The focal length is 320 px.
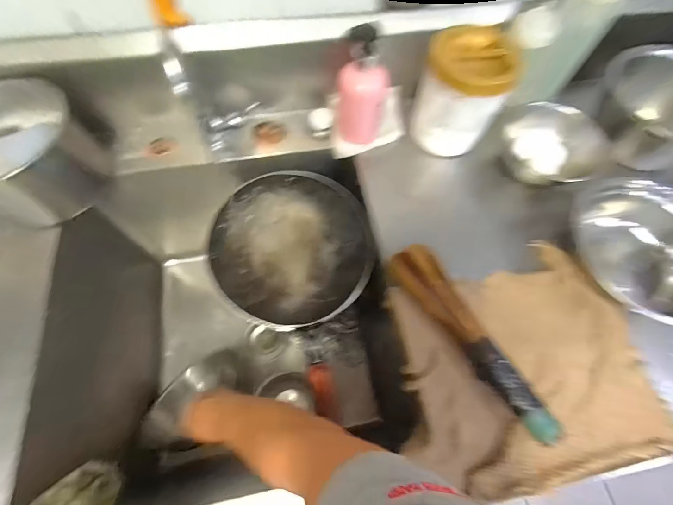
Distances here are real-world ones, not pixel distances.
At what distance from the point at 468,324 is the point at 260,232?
382mm

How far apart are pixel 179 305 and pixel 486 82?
824mm

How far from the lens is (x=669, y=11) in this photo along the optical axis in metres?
0.676

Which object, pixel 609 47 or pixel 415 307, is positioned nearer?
pixel 415 307

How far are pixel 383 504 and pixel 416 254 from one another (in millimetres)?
314

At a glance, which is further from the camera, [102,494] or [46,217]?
[46,217]

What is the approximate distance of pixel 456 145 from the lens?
0.579 metres

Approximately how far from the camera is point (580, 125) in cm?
53.5

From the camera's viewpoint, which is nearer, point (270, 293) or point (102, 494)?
point (102, 494)

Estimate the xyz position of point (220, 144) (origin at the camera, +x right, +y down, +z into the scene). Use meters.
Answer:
(-0.221, -0.204, 0.602)

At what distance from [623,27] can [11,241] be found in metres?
1.348

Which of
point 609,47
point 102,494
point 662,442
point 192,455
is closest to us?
point 102,494

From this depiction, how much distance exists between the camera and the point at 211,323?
832 mm

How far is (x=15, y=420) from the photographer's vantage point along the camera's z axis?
0.401m

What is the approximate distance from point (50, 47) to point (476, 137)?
0.686 m

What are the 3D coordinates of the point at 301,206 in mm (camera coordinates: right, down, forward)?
(-68, -89, 621)

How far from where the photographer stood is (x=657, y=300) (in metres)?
0.508

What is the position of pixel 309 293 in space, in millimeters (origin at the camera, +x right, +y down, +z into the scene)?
(-48, 74, 567)

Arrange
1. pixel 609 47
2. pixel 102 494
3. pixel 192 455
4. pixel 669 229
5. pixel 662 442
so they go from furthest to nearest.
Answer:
pixel 609 47
pixel 192 455
pixel 669 229
pixel 662 442
pixel 102 494

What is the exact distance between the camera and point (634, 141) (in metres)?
0.605

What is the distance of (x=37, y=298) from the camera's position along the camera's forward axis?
1.507 ft

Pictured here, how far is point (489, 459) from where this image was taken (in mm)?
393

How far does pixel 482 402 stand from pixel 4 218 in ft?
2.483
